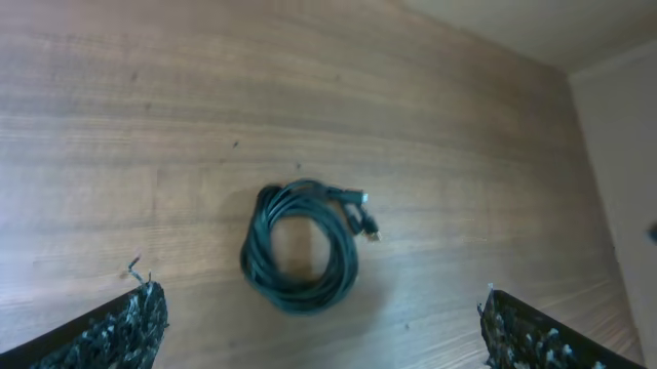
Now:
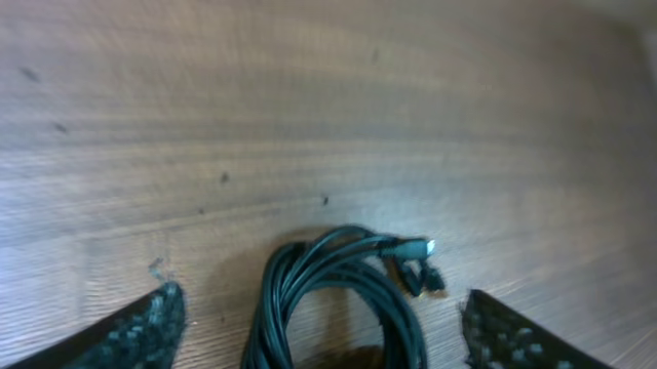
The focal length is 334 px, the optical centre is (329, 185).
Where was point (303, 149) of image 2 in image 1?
[285, 133]
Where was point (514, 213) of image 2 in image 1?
[438, 194]
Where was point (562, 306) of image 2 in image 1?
[474, 266]
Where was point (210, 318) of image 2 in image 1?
[224, 224]
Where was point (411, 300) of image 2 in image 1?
[354, 239]
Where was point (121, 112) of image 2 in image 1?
[179, 100]
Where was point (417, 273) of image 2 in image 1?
[359, 220]
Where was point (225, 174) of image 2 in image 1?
[236, 142]
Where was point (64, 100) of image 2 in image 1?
[149, 92]
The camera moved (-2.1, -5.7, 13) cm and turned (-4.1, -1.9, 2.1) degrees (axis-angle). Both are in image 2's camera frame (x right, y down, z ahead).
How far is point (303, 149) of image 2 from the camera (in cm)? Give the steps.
Match in image 1: (285, 133)
Lens distortion: small
Without the rotation = (285, 133) rotated by (4.1, 1.9, -2.1) degrees = (293, 110)
Parallax in y = 110 - 149 = -39 px
Pixels from centre = 110 - 185 = -75 px
Depth = (focal length × move down - pixels from centre × move ahead) / parallax = (334 × (-5.7) - (-75) × 13) / (-39) = (-1903.8 - (-975)) / (-39) = -928.8 / (-39) = 23.8 cm
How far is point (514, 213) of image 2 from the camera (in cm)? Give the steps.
Match in image 1: (438, 194)
Lens distortion: small
Without the rotation = (438, 194) rotated by (4.1, 1.9, -2.1) degrees = (450, 166)
Parallax in x = 450 - 514 = -64 px
Pixels from centre = 450 - 329 = 121 px
Depth = (focal length × move right - pixels from centre × move ahead) / parallax = (334 × (-2.1) - 121 × 13) / (-64) = (-701.4 - 1573) / (-64) = -2274.4 / (-64) = 35.5 cm
